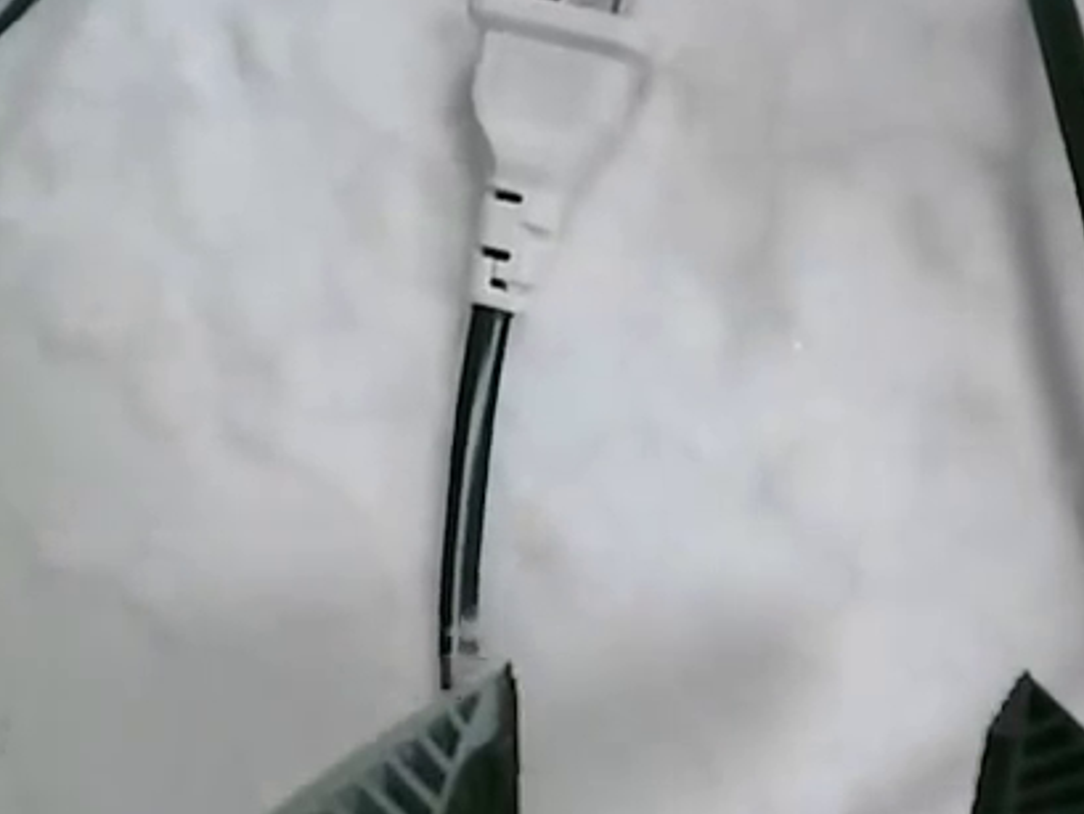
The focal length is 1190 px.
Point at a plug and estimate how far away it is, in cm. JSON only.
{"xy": [563, 70], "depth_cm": 14.5}
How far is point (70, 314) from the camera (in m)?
0.17
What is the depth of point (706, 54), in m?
0.15
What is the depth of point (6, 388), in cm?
16.8
